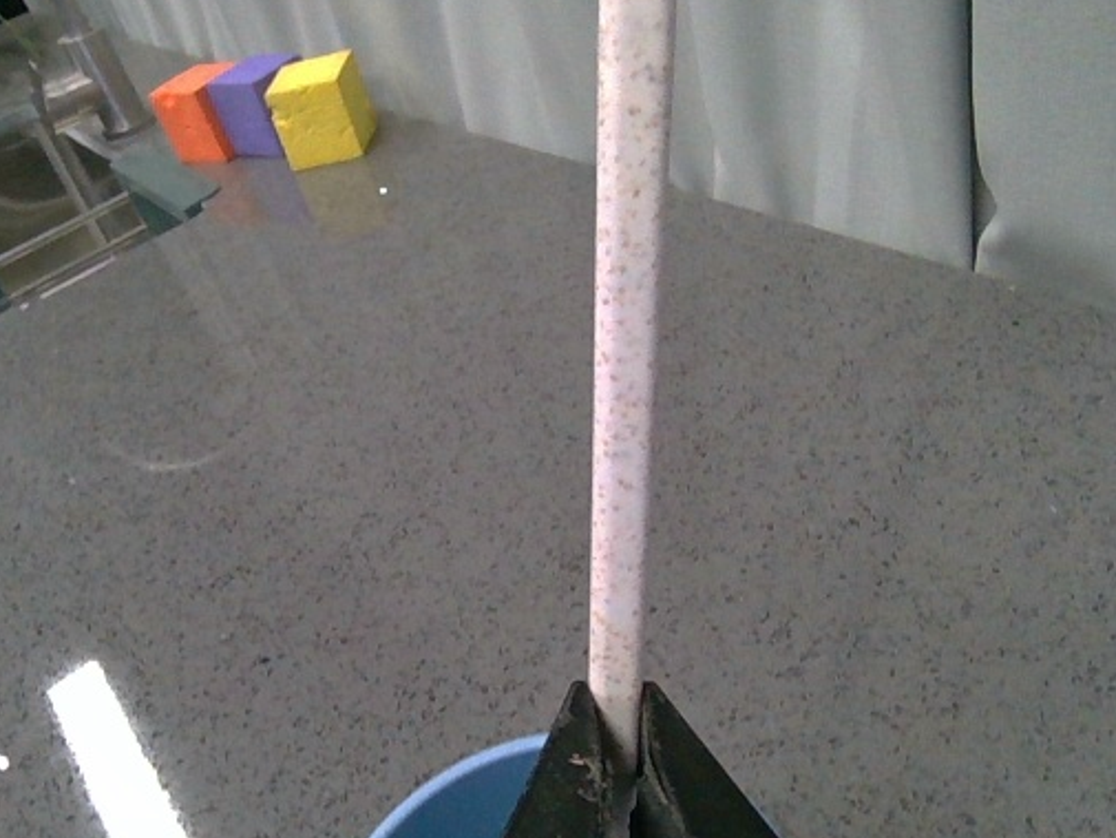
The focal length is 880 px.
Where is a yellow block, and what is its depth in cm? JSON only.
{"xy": [319, 100], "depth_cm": 67.8}
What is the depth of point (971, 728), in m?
0.252
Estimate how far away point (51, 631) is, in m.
0.385
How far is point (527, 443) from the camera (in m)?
0.398
